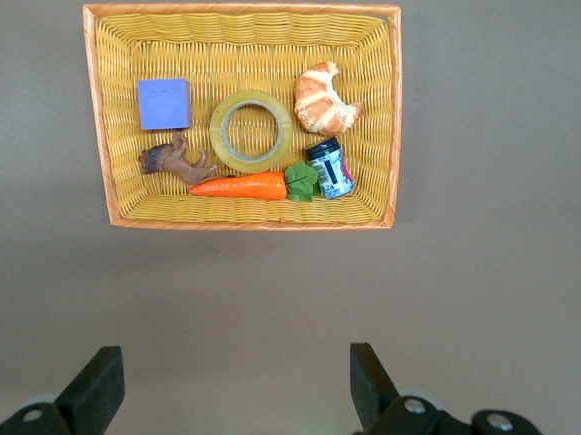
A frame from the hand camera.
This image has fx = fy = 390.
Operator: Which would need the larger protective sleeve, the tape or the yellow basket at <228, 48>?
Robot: The yellow basket.
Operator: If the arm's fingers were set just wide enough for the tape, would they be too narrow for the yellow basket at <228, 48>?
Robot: Yes.
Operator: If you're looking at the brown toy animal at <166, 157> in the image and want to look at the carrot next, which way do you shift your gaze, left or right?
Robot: Right.
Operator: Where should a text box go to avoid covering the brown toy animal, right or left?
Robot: Right.
